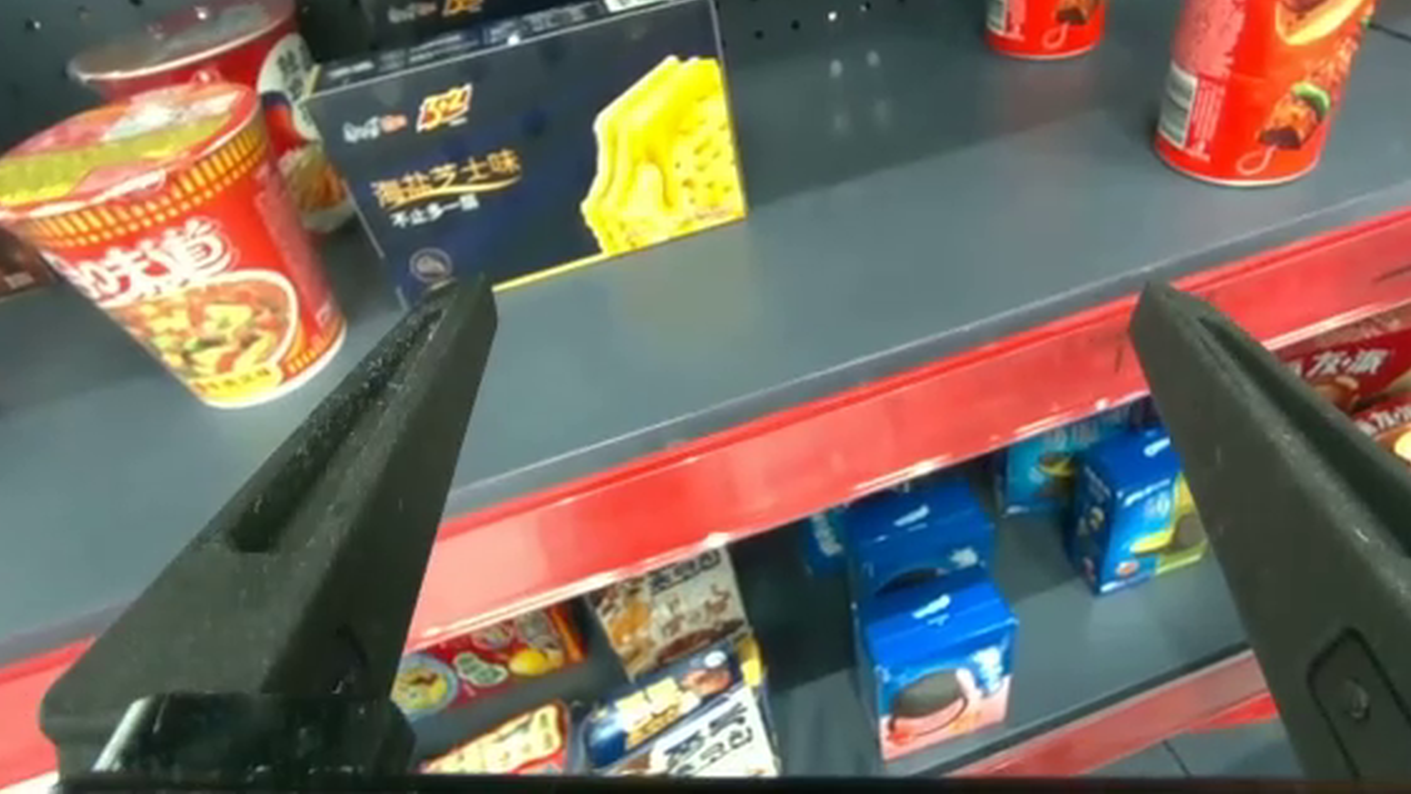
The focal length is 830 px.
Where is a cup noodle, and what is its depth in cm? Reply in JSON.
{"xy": [171, 242], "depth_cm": 27.7}
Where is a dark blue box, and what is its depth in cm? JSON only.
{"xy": [548, 141], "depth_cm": 33.4}
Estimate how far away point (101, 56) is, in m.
0.361
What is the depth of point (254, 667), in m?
0.064
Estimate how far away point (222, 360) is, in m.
0.315
